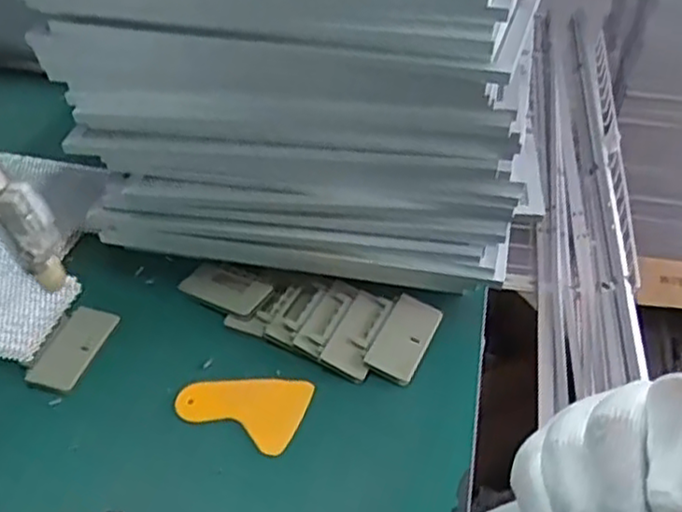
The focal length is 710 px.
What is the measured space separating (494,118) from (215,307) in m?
0.300

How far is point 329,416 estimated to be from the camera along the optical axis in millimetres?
560

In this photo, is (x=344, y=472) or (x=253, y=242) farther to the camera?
(x=253, y=242)

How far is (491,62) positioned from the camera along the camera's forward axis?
44.4cm

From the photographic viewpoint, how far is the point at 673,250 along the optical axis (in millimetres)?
1667

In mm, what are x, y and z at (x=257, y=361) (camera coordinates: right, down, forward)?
(-71, 89, 603)

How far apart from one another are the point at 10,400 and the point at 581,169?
2.889ft

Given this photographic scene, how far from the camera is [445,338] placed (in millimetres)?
599

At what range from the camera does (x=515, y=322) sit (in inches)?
46.20

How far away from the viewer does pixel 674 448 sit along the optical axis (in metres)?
0.245

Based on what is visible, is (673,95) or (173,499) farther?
(673,95)

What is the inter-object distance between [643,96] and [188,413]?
1.260 metres

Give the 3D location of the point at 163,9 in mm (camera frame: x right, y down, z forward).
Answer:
(-119, -165, 477)

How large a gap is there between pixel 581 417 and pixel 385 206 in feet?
1.005

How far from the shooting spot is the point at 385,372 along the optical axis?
579mm

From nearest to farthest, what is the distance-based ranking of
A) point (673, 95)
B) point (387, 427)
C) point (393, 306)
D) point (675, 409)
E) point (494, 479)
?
point (675, 409) < point (387, 427) < point (393, 306) < point (494, 479) < point (673, 95)

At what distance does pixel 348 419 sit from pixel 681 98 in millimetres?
1213

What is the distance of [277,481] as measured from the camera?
52.0 centimetres

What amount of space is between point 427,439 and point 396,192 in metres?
0.191

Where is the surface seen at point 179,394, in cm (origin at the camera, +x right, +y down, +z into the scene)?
(-13.0, 11.2, 57.4)

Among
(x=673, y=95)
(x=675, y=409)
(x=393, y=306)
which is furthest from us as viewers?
(x=673, y=95)

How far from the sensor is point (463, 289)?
0.597 meters

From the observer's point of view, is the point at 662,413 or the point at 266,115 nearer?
the point at 662,413
